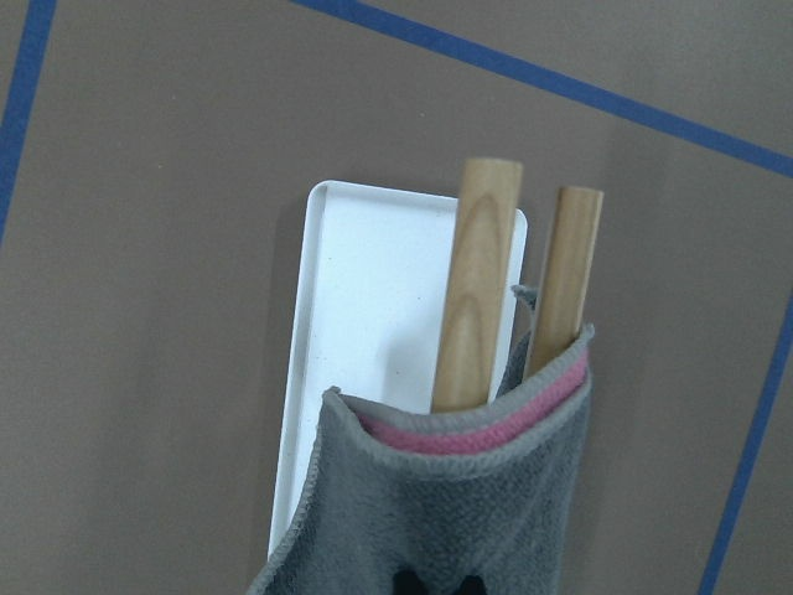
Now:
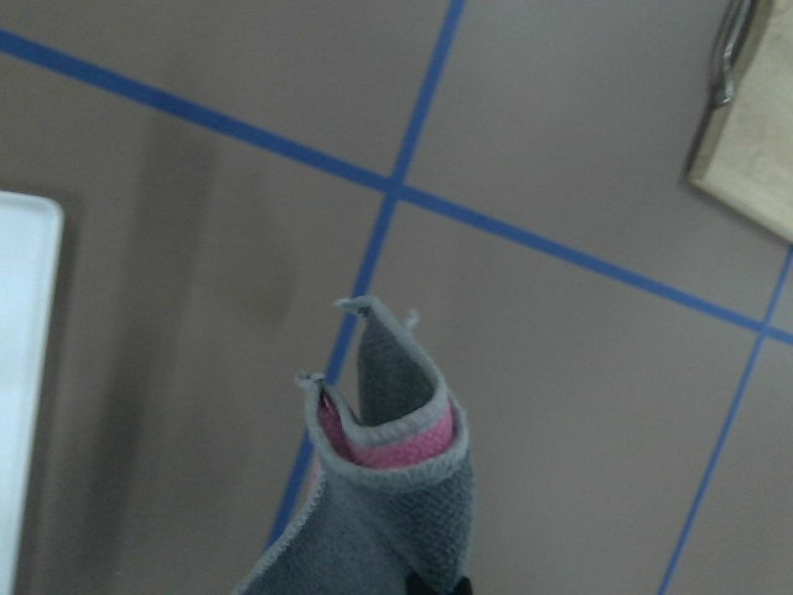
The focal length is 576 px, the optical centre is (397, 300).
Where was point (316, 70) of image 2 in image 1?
[760, 57]
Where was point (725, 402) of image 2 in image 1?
out of view
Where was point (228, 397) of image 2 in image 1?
[660, 421]
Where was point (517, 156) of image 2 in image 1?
out of view
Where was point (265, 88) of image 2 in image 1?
[711, 81]
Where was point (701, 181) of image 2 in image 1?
out of view
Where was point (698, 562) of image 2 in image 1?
out of view
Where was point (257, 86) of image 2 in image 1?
[703, 79]
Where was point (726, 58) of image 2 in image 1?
out of view
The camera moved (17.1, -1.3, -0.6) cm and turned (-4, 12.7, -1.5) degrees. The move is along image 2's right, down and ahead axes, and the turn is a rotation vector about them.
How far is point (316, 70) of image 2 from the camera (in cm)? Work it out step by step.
In image 1: (760, 57)
Lens distortion: small
Corrected for the turn = (760, 57) rotated by (4, -12.7, 1.5) degrees = (615, 44)
Disparity in x = 615 − 316 = 299 px
Pixels from centre = 615 − 397 = 218 px
Depth = (focal length × move right − pixels from centre × move ahead) ÷ disparity = (576 × 17.1 − 218 × (-0.6)) ÷ 299 = (9849.6 − (-130.8)) ÷ 299 = 9980.4 ÷ 299 = 33.4 cm
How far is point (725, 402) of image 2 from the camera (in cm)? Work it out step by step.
In image 1: out of view, so can't triangulate
Estimated depth ≈ 52.9 cm
